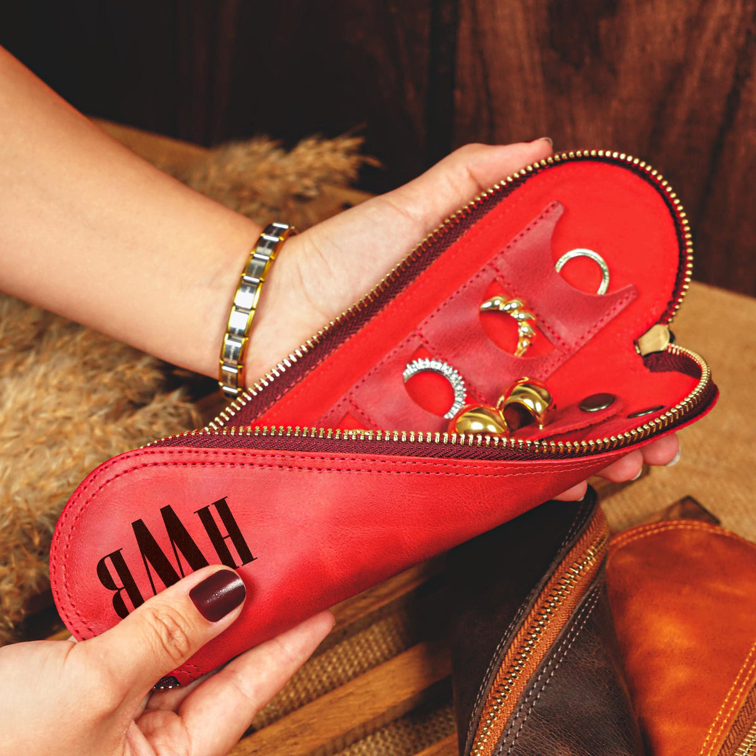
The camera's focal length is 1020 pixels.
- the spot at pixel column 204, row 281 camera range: 13 inches
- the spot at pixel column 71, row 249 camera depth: 13 inches
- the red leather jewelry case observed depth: 12 inches
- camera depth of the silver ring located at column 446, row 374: 12 inches
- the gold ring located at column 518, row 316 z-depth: 12 inches
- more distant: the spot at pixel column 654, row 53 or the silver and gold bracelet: the spot at pixel column 654, row 53
